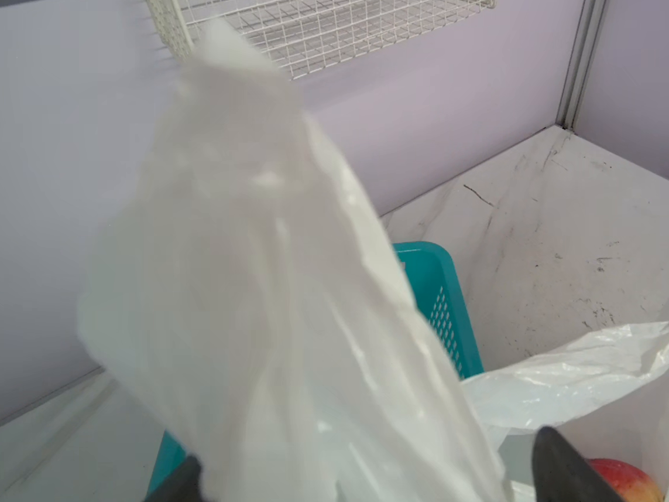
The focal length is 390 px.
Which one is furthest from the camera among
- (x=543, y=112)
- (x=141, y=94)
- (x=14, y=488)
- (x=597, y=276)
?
(x=543, y=112)

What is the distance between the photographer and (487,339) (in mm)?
465

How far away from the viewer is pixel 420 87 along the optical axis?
0.560 m

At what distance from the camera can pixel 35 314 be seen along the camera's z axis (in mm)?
474

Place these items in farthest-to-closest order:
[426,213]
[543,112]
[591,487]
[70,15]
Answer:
[543,112] > [426,213] > [70,15] > [591,487]

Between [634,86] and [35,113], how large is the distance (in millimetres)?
859

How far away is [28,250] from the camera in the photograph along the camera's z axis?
435 millimetres

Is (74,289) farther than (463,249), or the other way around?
(463,249)

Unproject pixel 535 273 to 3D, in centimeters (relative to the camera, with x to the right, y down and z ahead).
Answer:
(27.8, 2.9, 51.4)

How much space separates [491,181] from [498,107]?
0.431 feet

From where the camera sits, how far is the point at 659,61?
583 mm

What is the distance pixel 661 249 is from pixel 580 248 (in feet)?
0.363

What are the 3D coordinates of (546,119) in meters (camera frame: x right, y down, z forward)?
(0.447, -0.259, 0.762)

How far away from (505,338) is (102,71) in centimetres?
49.0

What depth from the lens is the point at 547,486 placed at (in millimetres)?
83

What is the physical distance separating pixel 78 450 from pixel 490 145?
0.723 meters

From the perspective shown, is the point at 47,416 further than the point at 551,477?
Yes

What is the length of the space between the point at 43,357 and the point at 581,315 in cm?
63.7

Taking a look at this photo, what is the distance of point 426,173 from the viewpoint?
663 millimetres

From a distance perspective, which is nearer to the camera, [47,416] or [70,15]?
[70,15]

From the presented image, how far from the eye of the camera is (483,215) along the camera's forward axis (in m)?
0.603

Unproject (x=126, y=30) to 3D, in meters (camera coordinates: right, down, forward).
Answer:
(-0.181, -0.184, 0.368)

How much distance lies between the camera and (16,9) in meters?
0.330
